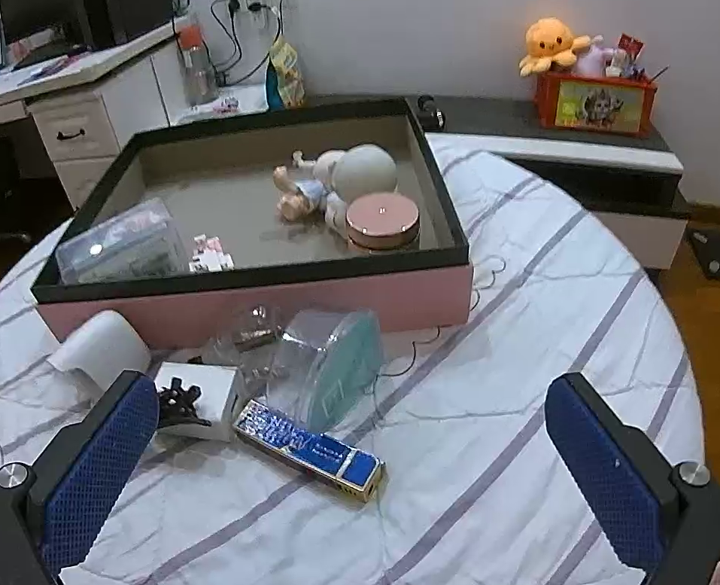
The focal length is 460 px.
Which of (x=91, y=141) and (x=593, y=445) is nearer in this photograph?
(x=593, y=445)

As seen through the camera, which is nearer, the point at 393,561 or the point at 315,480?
the point at 393,561

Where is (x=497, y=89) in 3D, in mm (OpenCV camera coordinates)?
(429, -613, 1288)

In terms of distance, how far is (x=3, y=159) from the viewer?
4.735ft

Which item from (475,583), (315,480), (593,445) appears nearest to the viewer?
(593,445)

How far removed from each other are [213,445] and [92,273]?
14.1 centimetres

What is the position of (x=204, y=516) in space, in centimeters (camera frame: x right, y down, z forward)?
(-7.6, 11.3, 20.3)

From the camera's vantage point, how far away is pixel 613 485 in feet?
0.250

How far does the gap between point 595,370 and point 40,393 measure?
1.156 ft

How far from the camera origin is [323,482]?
8.46 inches

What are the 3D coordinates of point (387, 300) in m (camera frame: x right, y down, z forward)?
(0.016, 0.004, 0.264)

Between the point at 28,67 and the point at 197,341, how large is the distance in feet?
5.495

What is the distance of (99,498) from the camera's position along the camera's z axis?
76 millimetres

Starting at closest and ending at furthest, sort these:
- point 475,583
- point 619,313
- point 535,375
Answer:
point 475,583 → point 535,375 → point 619,313

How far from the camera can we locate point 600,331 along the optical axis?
0.262 metres

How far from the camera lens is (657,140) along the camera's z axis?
1.060m

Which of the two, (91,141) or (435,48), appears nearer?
(91,141)

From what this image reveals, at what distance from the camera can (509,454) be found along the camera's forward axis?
0.706 ft

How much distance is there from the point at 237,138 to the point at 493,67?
1.105 m

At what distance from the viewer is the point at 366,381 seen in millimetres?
252

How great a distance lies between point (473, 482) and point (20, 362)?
0.314 meters

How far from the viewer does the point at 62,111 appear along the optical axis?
0.995 metres
